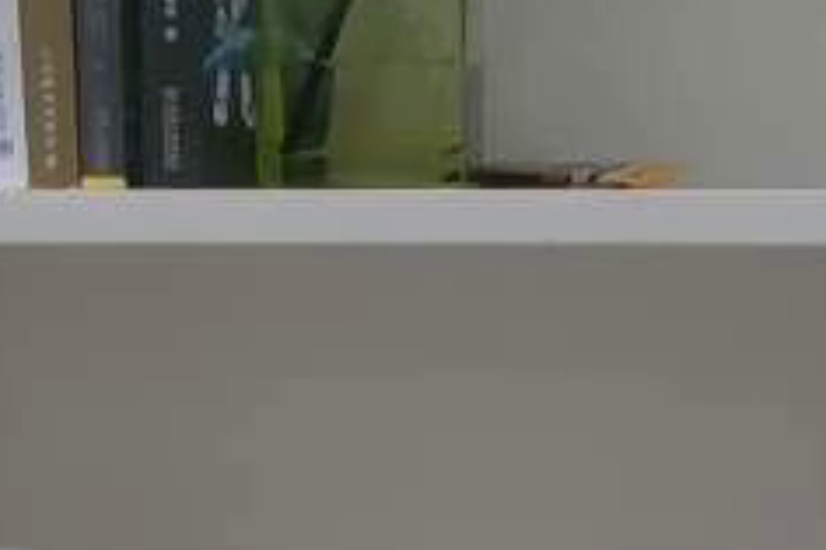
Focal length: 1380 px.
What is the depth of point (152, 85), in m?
0.52
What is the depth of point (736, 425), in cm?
71.8
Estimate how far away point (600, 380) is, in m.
0.72
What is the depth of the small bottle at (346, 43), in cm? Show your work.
Physical span ≈ 9.1 cm
Edges: (257, 43), (474, 43)
Span in pixels = 474 - 257 = 217 px
Distance from the camera = focal length · physical span / span in pixels = 1380 · 9.1 / 217 = 57.9 cm
